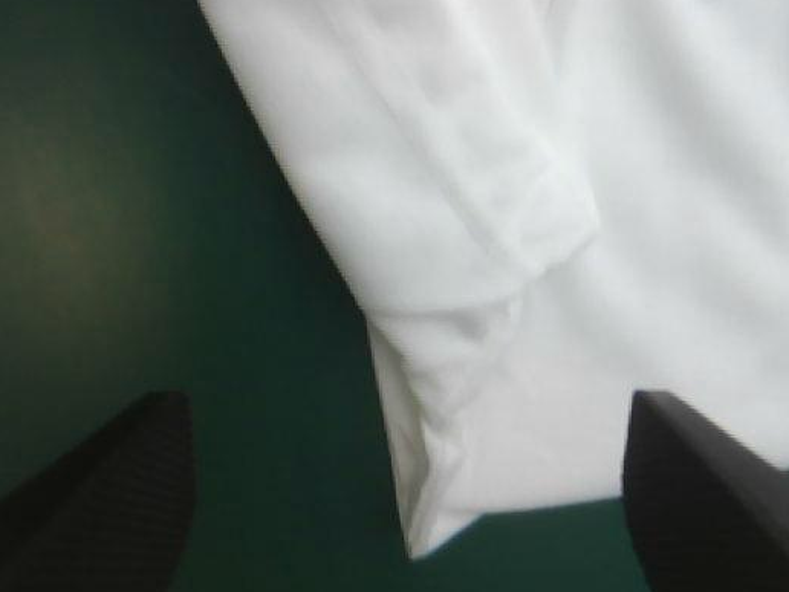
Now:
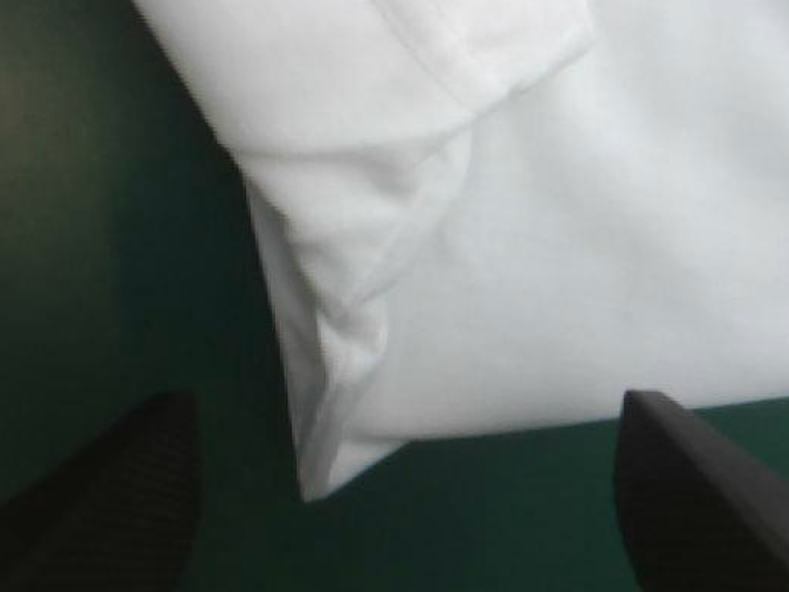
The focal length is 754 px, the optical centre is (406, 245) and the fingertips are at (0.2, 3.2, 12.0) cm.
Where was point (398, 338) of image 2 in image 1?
[474, 438]
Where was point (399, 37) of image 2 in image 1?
[476, 239]
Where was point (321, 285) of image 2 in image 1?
[425, 400]
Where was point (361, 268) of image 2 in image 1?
[452, 388]
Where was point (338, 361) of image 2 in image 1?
[437, 454]
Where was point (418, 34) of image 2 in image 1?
[488, 237]
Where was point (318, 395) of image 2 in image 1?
[422, 479]
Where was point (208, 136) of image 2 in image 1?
[356, 301]
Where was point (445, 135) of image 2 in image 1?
[506, 299]
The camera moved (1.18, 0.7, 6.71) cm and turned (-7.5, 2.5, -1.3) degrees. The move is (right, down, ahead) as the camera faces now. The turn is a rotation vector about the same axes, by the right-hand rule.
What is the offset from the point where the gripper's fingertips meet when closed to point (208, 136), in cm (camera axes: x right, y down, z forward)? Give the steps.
Same point in image 1: (356, 301)
Lens distortion: small
Without the rotation = (356, 301) rotated by (7.5, -2.5, 1.3) degrees = (323, 201)
Disparity in x = 323 - 208 = 115 px
Pixels from centre = 323 - 406 = -83 px
Depth = (focal length * move right - pixels from centre * move ahead) / disparity = (754 * 1.18 - (-83) * 6.71) / 115 = (889.72 - (-556.93)) / 115 = 1446.65 / 115 = 12.6 cm
Right of the camera = (x - centre x) * depth / focal length = (208 - 406) * 12.6 / 754 = -3.3 cm
Down from the camera = (y - centre y) * depth / focal length = (136 - 245) * 12.6 / 754 = -1.8 cm
From the fingertips = (right, down, depth) - fingertips = (-3.3, -1.8, 12.6) - (0.2, 3.2, 12.0) = (-3.5, -5.0, 0.6) cm
Between the fingers? no
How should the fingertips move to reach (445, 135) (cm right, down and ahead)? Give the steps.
Same point in image 1: (506, 299)
Lens distortion: small
Without the rotation = (506, 299) rotated by (7.5, -2.5, 1.3) degrees = (472, 202)
Disparity in y = 202 - 135 = 67 px
Pixels from centre = 202 - 245 = -43 px
Depth = (focal length * move down - pixels from centre * move ahead) / disparity = (754 * 0.7 - (-43) * 6.71) / 67 = (527.8 - (-288.53)) / 67 = 816.33 / 67 = 12.2 cm
Right of the camera = (x - centre x) * depth / focal length = (445 - 406) * 12.2 / 754 = 0.6 cm
Down from the camera = (y - centre y) * depth / focal length = (135 - 245) * 12.2 / 754 = -1.8 cm
From the fingertips = (right, down, depth) - fingertips = (0.6, -1.8, 12.2) - (0.2, 3.2, 12.0) = (0.4, -5.0, 0.2) cm
Between the fingers? no
